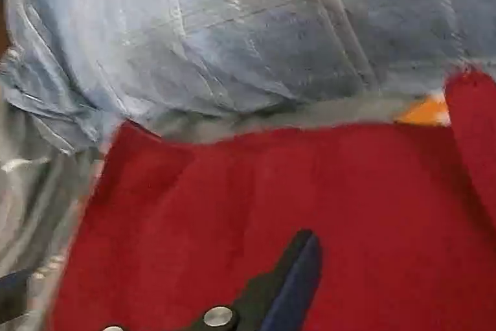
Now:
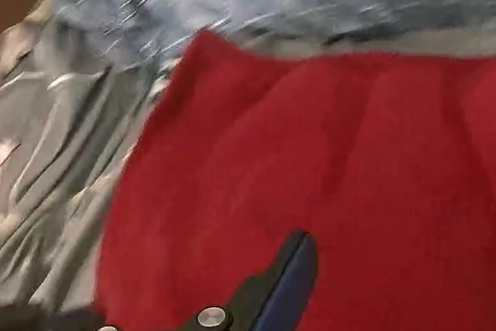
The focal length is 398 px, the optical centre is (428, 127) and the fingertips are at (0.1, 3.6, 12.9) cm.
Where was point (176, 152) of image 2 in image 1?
[113, 231]
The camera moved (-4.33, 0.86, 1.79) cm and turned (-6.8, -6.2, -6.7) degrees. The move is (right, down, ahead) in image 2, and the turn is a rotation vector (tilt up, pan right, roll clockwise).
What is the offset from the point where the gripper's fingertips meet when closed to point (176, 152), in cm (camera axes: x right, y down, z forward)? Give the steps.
Same point in image 1: (113, 231)
Lens distortion: too large to triangulate
Estimated depth: about 20.9 cm
Right of the camera: about -15.5 cm
Down from the camera: about 1.5 cm
From the fingertips = (right, down, depth) - fingertips = (-15.5, 1.5, 20.9) - (0.1, 3.6, 12.9) = (-15.6, -2.1, 8.0) cm
Is that point where the fingertips would close? no
